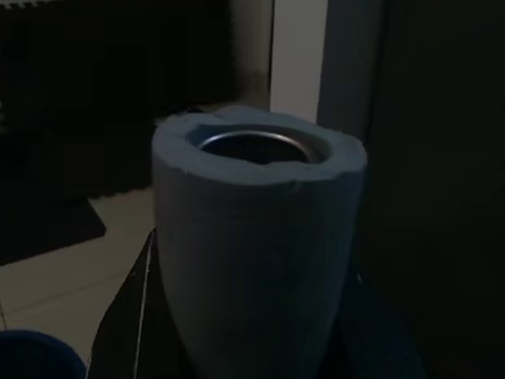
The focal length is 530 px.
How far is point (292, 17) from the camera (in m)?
0.83
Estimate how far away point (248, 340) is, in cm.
6.1
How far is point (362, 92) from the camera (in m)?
0.84
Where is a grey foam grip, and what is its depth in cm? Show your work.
Location: (255, 236)
Endpoints: (159, 250), (341, 285)
Size in pixels = √((341 − 159)² + (285 − 250)²) = 185 px
Actual size ≈ 2.2 cm
Distance from the camera = focal length × actual size / size in pixels = 530 × 2.2 / 185 = 6.3 cm
